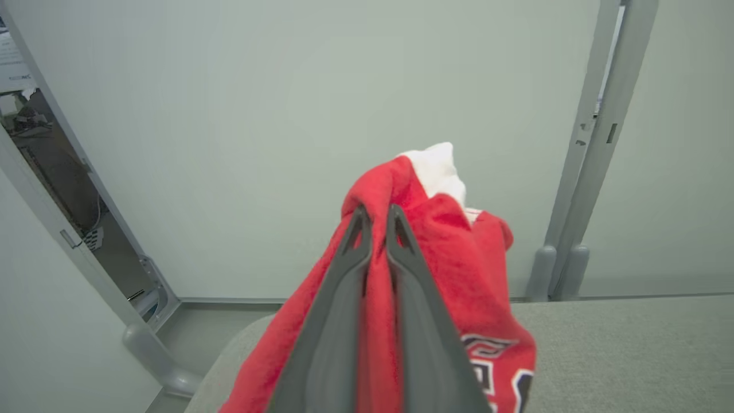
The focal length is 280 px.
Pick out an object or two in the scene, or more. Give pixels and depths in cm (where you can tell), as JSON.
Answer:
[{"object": "grey table", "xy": [631, 356], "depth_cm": 25.3}, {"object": "red garment", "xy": [459, 264]}]

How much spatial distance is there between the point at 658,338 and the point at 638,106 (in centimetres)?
34.7

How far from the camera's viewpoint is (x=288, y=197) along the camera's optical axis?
0.61 meters

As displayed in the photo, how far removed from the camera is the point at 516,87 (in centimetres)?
43.0

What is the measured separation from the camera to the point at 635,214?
0.51 meters

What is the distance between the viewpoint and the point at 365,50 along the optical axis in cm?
43.8

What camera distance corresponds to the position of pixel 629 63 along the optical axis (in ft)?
1.28

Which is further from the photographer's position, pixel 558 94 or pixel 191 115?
pixel 191 115

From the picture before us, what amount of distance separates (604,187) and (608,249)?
15.4 cm

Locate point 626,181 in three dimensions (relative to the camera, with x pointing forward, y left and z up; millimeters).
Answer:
(478, -461, 28)

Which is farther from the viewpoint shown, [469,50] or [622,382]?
[469,50]

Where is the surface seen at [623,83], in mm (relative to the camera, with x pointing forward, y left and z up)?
(404, -389, 173)

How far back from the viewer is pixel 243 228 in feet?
2.22

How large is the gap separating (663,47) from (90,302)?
954 mm

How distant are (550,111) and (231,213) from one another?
2.226 feet

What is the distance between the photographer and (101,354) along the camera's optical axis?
0.44 metres

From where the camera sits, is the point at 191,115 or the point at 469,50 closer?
the point at 469,50

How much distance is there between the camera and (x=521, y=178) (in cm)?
50.5
